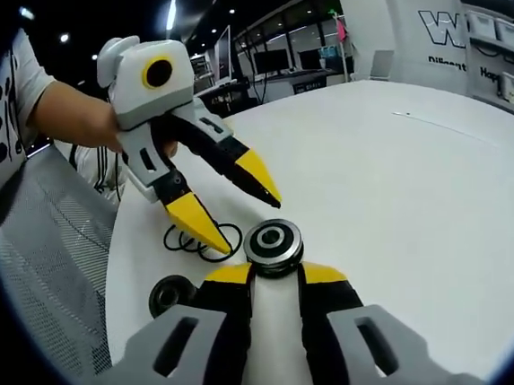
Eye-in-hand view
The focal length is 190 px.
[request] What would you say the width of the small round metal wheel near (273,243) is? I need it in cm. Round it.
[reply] 4 centimeters
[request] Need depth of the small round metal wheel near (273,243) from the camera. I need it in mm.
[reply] 124 millimeters
